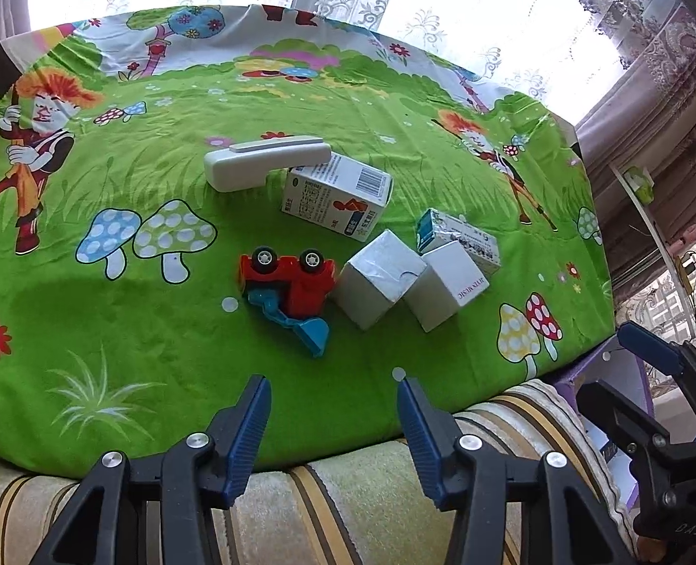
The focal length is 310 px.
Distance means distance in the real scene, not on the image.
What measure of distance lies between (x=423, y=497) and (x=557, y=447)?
101 millimetres

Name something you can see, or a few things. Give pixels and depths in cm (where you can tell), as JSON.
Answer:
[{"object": "small green-white carton", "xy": [459, 235]}, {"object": "white handle-shaped case", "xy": [263, 162], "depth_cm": 17.9}, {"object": "white milk carton", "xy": [338, 193], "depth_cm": 19.5}, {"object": "green cartoon cloth", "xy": [138, 306], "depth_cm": 14.9}, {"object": "striped cushion", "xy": [338, 504], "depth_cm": 10.9}, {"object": "silver-white box", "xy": [378, 278], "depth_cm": 16.2}]

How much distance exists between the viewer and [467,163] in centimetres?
36.8

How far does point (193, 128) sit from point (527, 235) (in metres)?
0.39

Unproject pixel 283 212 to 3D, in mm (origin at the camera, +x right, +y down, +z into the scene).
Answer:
(-47, -52, 219)

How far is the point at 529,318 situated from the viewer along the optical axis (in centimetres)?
26.0

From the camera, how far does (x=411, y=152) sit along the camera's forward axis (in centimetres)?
32.5

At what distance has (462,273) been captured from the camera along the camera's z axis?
0.19m

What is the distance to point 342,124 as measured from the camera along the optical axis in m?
0.31

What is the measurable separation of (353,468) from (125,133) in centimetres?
33.2

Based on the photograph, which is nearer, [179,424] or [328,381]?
[179,424]

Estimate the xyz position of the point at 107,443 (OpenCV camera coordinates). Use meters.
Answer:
(-0.126, 0.083, 0.108)

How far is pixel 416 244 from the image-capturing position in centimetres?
24.7

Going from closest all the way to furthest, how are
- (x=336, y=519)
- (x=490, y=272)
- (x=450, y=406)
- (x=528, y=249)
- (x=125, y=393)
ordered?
(x=336, y=519) → (x=125, y=393) → (x=450, y=406) → (x=490, y=272) → (x=528, y=249)

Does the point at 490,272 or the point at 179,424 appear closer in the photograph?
the point at 179,424

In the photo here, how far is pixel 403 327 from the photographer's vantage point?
8.08 inches

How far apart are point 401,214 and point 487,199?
0.499 ft

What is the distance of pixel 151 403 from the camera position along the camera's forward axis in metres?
0.13
